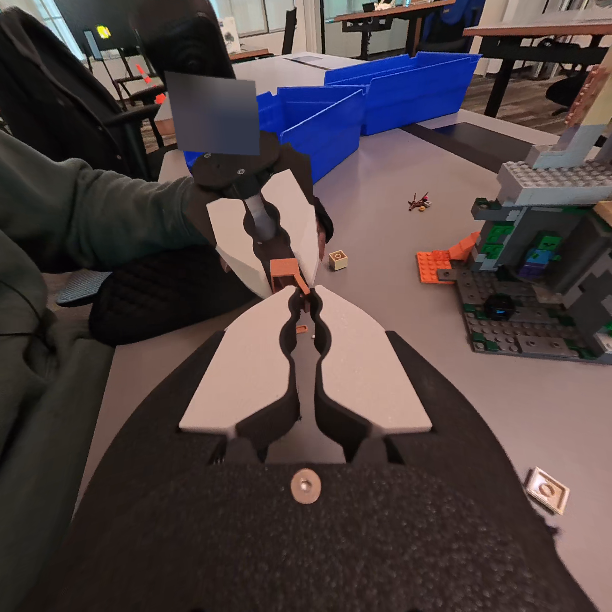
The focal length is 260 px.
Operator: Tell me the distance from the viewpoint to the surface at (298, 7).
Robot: about 482.8 centimetres
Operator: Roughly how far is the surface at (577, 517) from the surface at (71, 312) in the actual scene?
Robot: about 55.8 centimetres
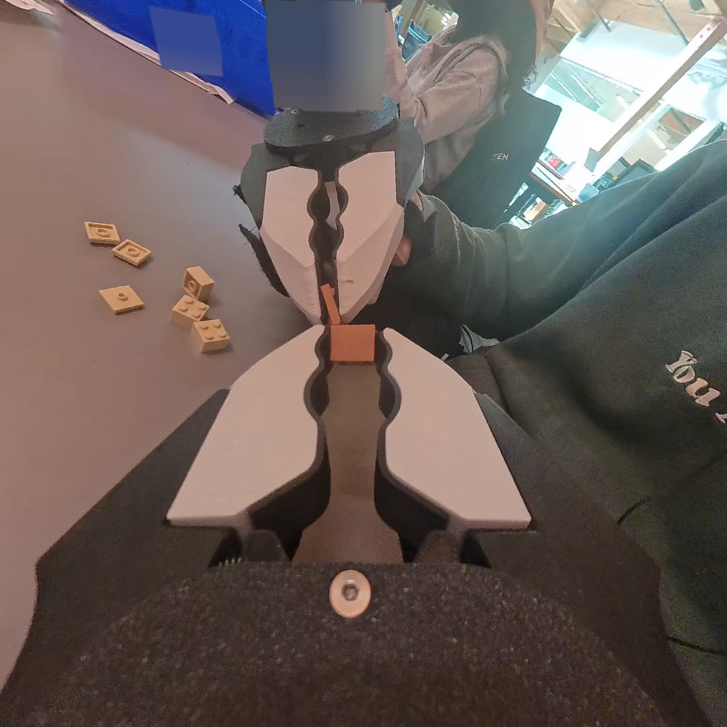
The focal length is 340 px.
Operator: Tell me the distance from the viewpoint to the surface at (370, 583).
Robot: about 5.1 centimetres
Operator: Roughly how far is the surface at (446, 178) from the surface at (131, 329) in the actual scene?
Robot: about 108.9 centimetres
